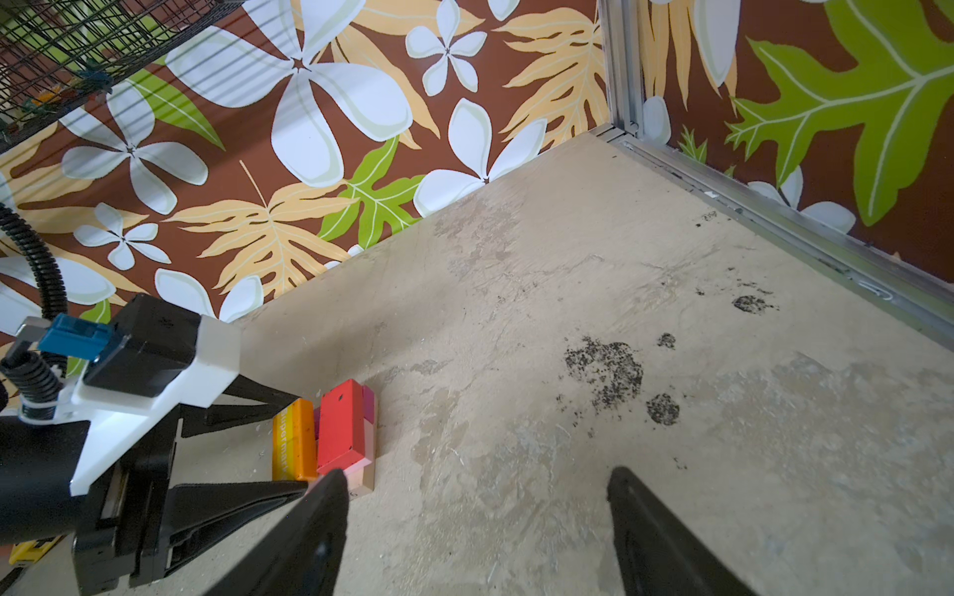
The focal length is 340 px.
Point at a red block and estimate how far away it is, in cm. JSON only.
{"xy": [343, 448], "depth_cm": 22.9}
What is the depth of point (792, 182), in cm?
31.4
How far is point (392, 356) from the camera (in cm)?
33.5
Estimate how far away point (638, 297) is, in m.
0.268
